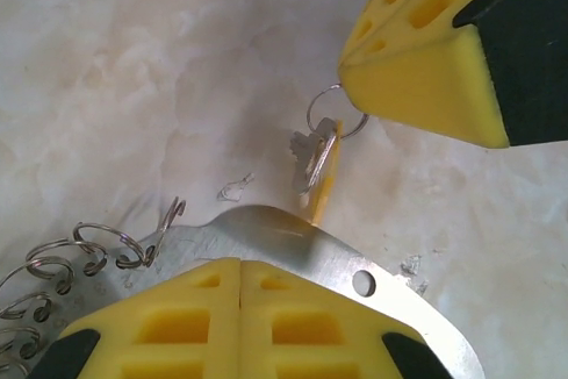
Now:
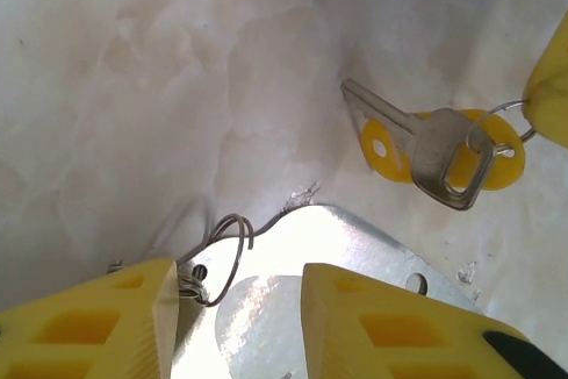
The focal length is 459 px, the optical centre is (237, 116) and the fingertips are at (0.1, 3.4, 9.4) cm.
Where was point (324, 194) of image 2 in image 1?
[257, 184]
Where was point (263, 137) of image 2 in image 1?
[204, 136]
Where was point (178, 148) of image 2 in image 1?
[132, 140]
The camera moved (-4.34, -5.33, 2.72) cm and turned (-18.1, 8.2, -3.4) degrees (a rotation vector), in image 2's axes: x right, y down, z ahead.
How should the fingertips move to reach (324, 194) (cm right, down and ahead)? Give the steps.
Same point in image 1: (257, 184)
Lens distortion: small
Without the rotation = (257, 184) rotated by (18.1, -8.2, 3.4) degrees = (191, 37)
Disparity in y = 37 - 194 = -157 px
Pixels from centre = 37 - 116 = -79 px
Depth = (focal length * move down - pixels from centre * move ahead) / disparity = (459 * (-5.33) - (-79) * 2.72) / (-157) = (-2446.47 - (-214.88)) / (-157) = -2231.59 / (-157) = 14.2 cm
Right of the camera = (x - centre x) * depth / focal length = (324 - 237) * 14.2 / 459 = 2.7 cm
Down from the camera = (y - centre y) * depth / focal length = (194 - 116) * 14.2 / 459 = 2.4 cm
From the fingertips = (right, down, depth) - fingertips = (2.7, 2.4, 14.2) - (0.1, 3.4, 9.4) = (2.6, -1.0, 4.8) cm
Between the fingers? no
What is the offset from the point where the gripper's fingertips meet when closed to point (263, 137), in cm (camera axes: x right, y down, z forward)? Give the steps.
Same point in image 1: (204, 136)
Lens distortion: small
Without the rotation = (204, 136) rotated by (18.1, -8.2, 3.4) degrees = (137, -18)
Disparity in y = -18 - 137 = -155 px
Pixels from centre = -18 - 116 = -134 px
Depth = (focal length * move down - pixels from centre * move ahead) / disparity = (459 * (-5.33) - (-134) * 2.72) / (-155) = (-2446.47 - (-364.48)) / (-155) = -2081.99 / (-155) = 13.4 cm
Right of the camera = (x - centre x) * depth / focal length = (263 - 237) * 13.4 / 459 = 0.8 cm
Down from the camera = (y - centre y) * depth / focal length = (137 - 116) * 13.4 / 459 = 0.6 cm
From the fingertips = (right, down, depth) - fingertips = (0.8, 0.6, 13.4) - (0.1, 3.4, 9.4) = (0.7, -2.8, 4.0) cm
Between the fingers? no
